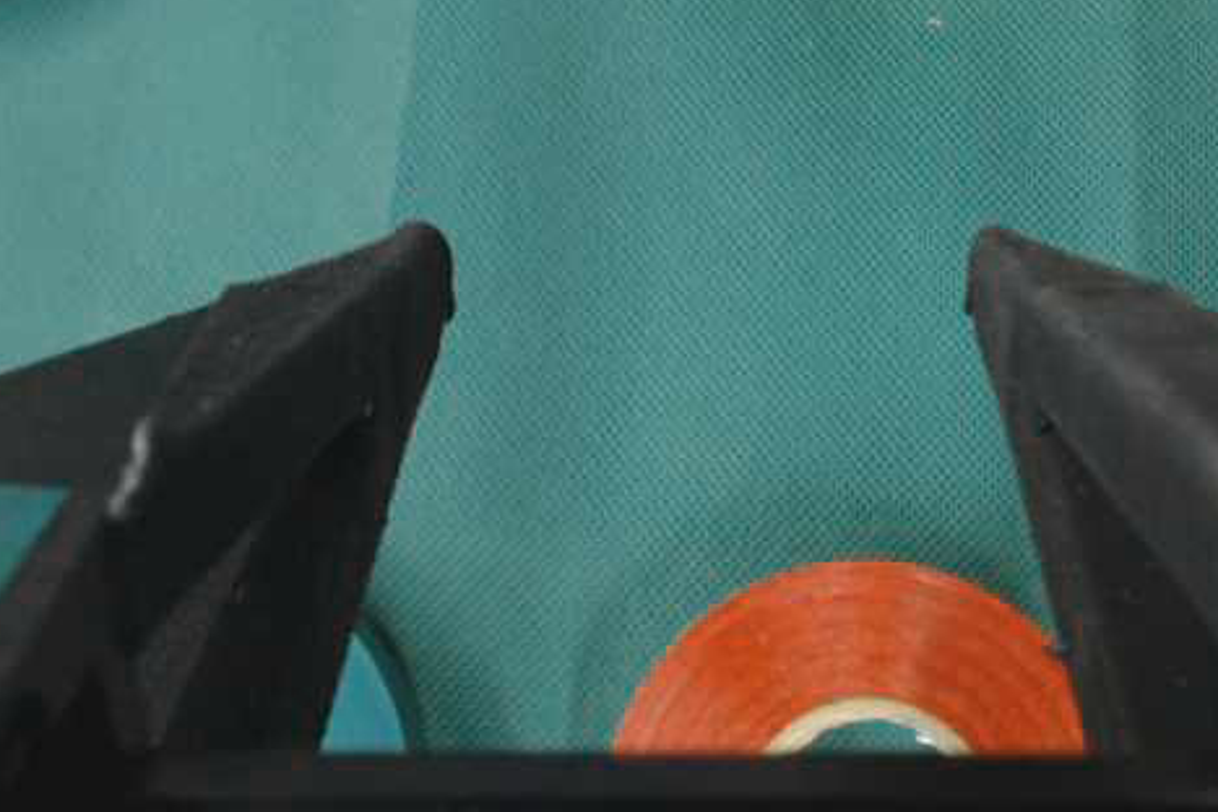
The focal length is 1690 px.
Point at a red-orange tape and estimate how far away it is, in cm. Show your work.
Location: (815, 644)
Opposite edges: (849, 563), (849, 719)
Size in the image = 719 - 563 = 156 px
True size: about 2.1 cm
Depth = focal length * true size / size in the image = 1690 * 2.1 / 156 = 22.8 cm
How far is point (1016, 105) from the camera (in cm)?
27.5
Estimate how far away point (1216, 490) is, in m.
0.096
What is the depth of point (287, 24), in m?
0.276
